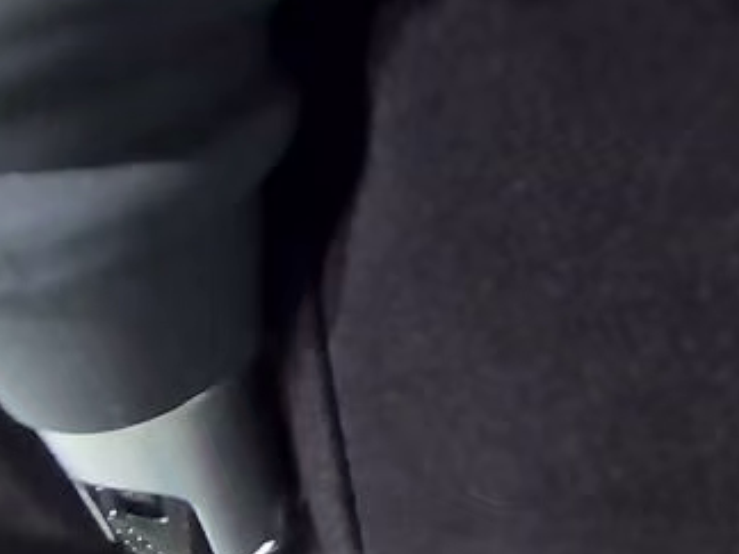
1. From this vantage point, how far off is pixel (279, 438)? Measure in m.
about 0.079 m
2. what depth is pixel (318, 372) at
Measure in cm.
about 7.3 cm
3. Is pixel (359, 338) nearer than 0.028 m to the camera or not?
no
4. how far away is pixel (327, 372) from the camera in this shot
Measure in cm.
about 7.3 cm
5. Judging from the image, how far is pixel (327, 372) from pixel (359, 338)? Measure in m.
about 0.006 m
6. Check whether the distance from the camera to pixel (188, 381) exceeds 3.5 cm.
yes
